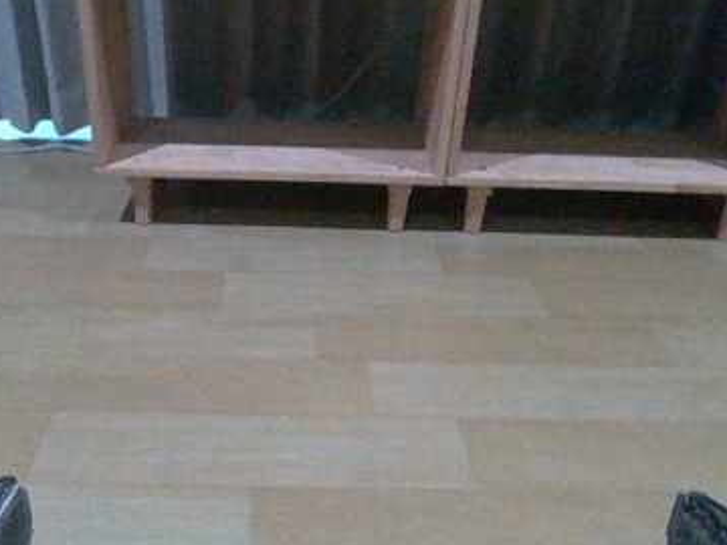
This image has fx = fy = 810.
[request] Report the depth value at the shelf at pixel <459, 73>. [centimeters]
[reply] 143 centimeters.
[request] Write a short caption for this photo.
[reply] Wooden shelving units on a plank-patterned floor
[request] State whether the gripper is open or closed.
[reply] Open
[request] Is the point at <461, 188> nearer than 100 centimeters to the camera or not? Answer yes or no.
[reply] No.
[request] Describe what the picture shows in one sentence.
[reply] Two open wooden units on short legs stand side by side on a light wood-look floor in front of dark curtains, with the dark tips of a gripper at the bottom corners.
